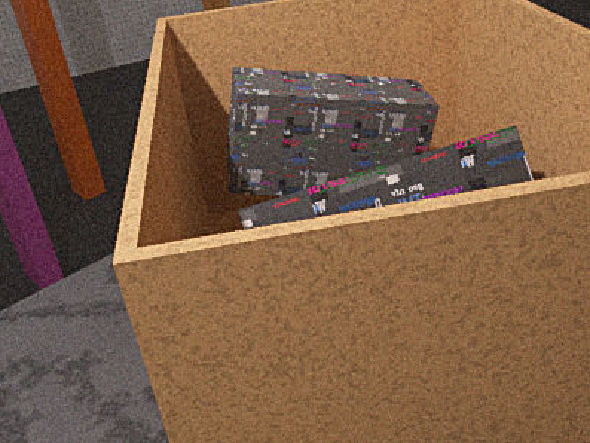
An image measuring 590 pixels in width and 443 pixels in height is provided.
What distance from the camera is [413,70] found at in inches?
25.05

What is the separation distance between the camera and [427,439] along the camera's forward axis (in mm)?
327

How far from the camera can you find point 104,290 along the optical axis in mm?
598

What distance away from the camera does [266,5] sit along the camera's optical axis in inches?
22.85

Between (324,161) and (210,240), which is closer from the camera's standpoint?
(210,240)

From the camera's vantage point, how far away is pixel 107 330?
1.798 ft

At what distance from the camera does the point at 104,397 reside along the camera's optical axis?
0.482 metres

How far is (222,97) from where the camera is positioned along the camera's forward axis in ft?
2.037

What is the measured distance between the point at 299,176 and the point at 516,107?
19.2 centimetres

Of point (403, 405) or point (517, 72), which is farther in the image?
point (517, 72)

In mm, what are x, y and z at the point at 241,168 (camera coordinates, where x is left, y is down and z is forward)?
(46, -45, 533)

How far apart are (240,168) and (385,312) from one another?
0.283 meters

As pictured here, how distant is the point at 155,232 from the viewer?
1.005ft

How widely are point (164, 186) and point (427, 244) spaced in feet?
0.566

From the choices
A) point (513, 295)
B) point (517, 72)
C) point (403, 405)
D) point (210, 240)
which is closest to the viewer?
point (210, 240)

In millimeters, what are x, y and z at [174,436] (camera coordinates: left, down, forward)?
(58, 103, 299)

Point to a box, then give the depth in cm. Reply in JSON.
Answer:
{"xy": [320, 127], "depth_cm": 52.2}

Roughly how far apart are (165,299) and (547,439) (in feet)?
0.737
